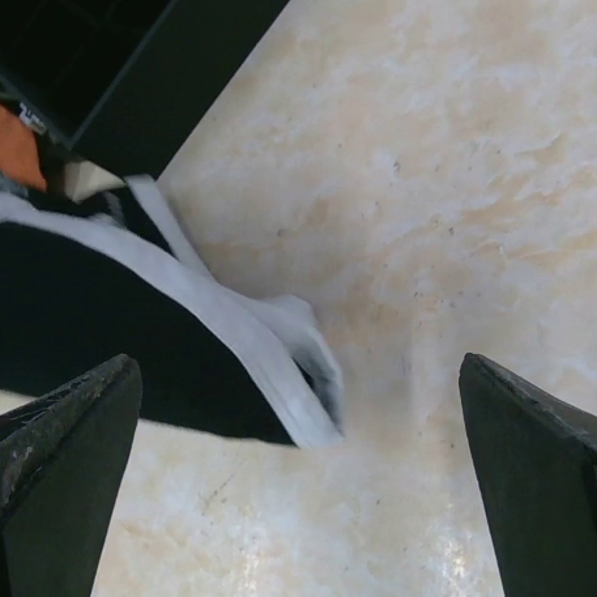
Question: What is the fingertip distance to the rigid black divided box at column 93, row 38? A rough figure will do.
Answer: Around 38 cm, I'd say.

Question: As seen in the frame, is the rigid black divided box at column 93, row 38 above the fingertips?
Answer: Yes.

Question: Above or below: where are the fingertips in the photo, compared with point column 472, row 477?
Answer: In the photo, the fingertips are above point column 472, row 477.

